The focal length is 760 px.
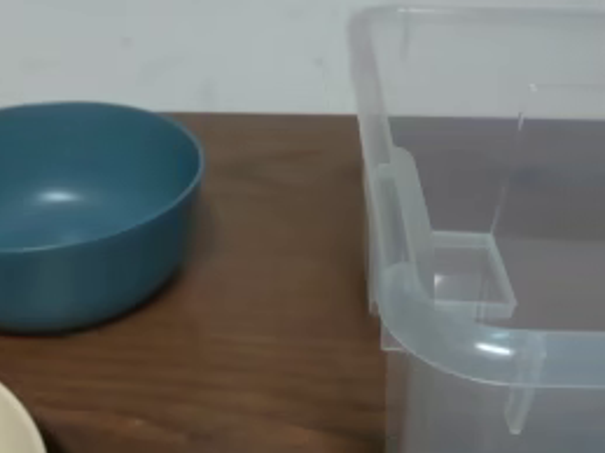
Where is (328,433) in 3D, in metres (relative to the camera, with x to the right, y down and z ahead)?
(0.010, 0.088, 0.323)

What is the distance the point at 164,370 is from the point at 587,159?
0.253 m

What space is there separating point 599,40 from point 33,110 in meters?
0.317

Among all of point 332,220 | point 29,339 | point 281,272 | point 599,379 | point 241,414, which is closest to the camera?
point 599,379

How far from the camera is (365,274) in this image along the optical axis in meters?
0.424

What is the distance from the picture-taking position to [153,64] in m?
0.589

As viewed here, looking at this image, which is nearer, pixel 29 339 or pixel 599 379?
pixel 599 379

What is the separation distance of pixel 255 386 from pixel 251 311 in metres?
0.054

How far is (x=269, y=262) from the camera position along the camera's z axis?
43.1 cm

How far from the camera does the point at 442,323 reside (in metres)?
0.178

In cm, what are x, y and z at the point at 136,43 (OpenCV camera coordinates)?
(-12.9, -14.1, 58.0)

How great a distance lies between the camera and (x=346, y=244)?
0.449m

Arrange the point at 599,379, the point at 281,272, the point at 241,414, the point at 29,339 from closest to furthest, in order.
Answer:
the point at 599,379
the point at 241,414
the point at 29,339
the point at 281,272

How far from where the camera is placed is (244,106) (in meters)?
0.609

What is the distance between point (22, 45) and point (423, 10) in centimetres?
34.1

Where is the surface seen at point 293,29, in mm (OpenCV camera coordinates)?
(-8, -149, 577)

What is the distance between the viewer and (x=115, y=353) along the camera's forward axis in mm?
358

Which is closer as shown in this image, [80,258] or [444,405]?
[444,405]

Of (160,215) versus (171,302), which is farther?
(171,302)

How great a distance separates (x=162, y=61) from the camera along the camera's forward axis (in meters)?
0.588

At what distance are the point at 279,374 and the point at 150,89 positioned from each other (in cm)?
32.5

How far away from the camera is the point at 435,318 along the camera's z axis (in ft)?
0.586

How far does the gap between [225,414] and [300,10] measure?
34.4 cm
